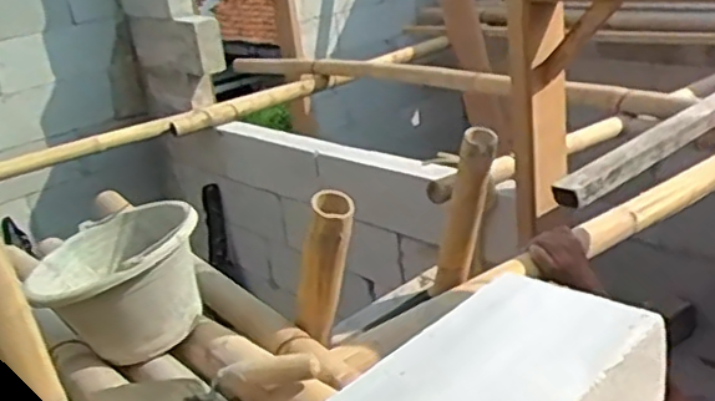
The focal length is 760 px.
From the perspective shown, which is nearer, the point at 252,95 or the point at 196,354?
the point at 196,354

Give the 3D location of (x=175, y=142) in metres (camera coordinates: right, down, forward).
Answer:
(-0.625, -0.198, 2.598)

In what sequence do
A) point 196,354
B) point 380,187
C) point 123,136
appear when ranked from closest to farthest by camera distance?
point 196,354, point 380,187, point 123,136

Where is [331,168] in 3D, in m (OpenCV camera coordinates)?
(-0.072, -0.090, 2.147)

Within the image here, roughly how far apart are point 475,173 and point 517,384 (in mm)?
494

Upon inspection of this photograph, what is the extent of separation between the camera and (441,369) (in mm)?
748

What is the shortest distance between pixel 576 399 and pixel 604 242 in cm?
78.8

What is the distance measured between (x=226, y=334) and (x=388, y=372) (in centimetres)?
36.7

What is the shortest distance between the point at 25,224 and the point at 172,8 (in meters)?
0.943

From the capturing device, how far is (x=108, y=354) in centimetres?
103.5

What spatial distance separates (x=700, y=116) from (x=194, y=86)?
1.597m

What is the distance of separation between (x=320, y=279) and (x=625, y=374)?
0.447m

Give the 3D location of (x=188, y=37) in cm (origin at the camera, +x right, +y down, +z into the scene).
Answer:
(-61.4, -59.2, 276.3)

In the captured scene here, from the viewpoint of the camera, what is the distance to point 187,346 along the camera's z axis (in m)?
1.054

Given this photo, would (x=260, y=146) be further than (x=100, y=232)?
Yes

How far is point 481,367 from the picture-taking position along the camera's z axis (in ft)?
2.430

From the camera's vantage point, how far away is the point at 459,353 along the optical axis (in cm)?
76.7

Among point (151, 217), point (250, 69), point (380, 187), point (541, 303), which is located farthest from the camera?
point (250, 69)

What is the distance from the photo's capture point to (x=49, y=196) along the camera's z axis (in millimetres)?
2601

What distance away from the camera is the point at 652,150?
1.649 m

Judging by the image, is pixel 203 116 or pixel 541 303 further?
pixel 203 116

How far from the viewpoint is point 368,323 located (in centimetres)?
133.6

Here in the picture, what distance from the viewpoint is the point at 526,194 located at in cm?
173.7
